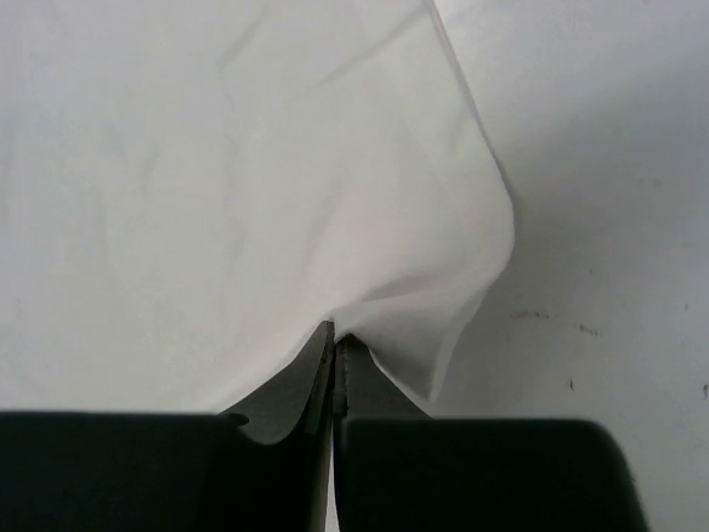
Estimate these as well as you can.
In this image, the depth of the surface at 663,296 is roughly 17.5 centimeters.
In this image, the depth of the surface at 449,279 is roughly 18.7 centimeters.
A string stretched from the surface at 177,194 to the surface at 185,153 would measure 1.7 centimeters.
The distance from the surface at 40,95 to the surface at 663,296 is 25.5 centimeters.
